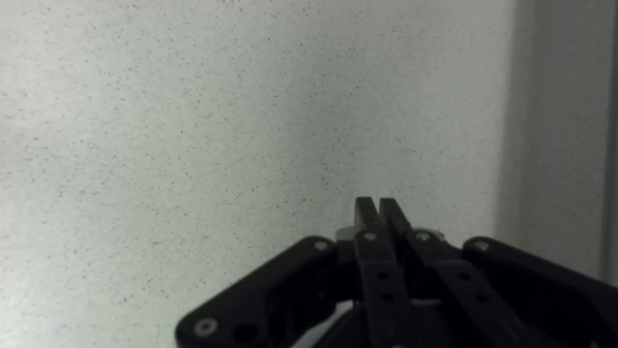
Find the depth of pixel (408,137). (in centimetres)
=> About 40.4 centimetres.
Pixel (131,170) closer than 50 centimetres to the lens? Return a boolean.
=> true
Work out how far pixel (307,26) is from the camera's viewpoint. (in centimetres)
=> Estimated at 36.0 centimetres.
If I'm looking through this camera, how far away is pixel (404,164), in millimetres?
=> Estimated at 399 millimetres.
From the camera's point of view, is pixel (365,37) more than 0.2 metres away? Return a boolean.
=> true
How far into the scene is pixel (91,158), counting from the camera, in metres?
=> 0.281 metres.
